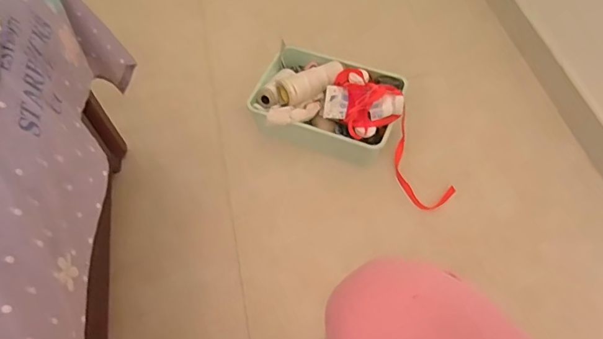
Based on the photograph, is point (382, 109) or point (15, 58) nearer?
point (15, 58)

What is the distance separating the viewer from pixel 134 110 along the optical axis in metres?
1.096

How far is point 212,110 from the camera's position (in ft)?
3.574

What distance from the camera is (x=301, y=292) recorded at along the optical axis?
2.806 ft

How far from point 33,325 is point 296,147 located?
649 millimetres

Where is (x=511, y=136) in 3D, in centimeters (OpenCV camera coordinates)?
(47.5, -7.4, 101.4)

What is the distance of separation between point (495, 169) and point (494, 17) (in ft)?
1.542

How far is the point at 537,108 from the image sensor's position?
1.042 m

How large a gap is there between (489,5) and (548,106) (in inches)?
13.63

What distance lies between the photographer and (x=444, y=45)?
1180 millimetres

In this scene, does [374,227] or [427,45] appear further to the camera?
[427,45]

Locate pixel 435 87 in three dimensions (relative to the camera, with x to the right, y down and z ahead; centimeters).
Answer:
(33.8, -20.8, 113.3)

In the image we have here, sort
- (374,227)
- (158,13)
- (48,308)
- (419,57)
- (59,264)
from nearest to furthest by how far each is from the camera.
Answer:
(48,308) < (59,264) < (374,227) < (419,57) < (158,13)

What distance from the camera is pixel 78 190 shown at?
1.827ft

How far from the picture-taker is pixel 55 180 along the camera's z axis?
0.517 meters

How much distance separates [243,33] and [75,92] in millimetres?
624

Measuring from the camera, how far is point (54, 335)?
1.459ft

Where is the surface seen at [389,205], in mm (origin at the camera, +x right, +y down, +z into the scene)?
(179, 73, 908)

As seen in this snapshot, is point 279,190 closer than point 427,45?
Yes

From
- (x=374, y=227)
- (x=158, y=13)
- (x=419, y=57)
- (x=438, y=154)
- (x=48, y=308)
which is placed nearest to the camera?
(x=48, y=308)

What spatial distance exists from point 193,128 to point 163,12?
0.484 metres

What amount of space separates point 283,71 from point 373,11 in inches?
15.27

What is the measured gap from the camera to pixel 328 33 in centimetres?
122.0
